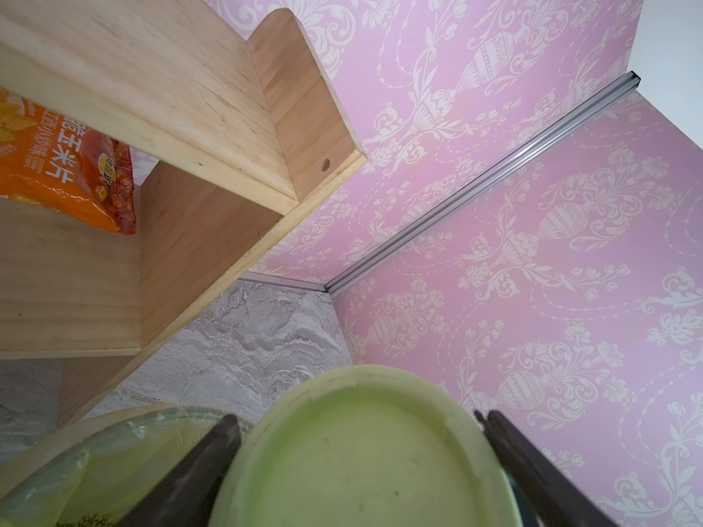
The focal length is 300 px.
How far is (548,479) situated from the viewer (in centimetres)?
6.5

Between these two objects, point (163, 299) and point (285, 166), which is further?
point (163, 299)

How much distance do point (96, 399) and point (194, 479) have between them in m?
0.38

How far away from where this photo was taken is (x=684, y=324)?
1.815ft

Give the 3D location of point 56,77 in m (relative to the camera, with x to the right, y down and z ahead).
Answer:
(-0.102, -0.061, 0.106)

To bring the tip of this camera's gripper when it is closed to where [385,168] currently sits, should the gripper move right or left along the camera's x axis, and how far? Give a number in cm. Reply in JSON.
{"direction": "right", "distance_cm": 7.2}

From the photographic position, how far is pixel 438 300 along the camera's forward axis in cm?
84.0

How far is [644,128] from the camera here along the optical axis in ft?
2.08

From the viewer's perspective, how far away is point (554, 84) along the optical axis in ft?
1.97

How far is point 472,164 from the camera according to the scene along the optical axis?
741mm

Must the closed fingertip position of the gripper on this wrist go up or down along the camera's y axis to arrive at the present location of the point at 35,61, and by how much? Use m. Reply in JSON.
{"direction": "up", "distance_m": 0.112}

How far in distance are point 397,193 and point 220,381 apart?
1.779ft

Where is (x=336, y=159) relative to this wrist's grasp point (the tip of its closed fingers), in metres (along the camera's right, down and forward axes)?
(-0.013, -0.110, 0.088)

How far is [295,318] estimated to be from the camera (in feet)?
2.64

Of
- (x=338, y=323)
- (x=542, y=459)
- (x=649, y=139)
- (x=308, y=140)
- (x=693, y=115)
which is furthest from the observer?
(x=338, y=323)

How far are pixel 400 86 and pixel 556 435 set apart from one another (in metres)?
0.75

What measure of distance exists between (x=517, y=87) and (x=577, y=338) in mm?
524

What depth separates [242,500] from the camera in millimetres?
77

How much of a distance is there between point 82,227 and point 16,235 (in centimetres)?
4.7

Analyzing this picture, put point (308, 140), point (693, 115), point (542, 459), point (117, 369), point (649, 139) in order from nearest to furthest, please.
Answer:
point (542, 459)
point (308, 140)
point (117, 369)
point (693, 115)
point (649, 139)

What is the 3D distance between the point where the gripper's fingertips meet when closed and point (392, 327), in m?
0.83

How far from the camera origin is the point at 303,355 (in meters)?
0.76

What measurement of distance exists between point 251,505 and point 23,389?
47.2cm

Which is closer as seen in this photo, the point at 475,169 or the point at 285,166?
the point at 285,166

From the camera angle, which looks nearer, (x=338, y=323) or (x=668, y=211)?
(x=668, y=211)

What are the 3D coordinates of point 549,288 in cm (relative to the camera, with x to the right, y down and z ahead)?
(47.6, 5.6, 68.9)

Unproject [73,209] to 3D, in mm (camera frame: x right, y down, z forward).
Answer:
(-249, -46, 275)
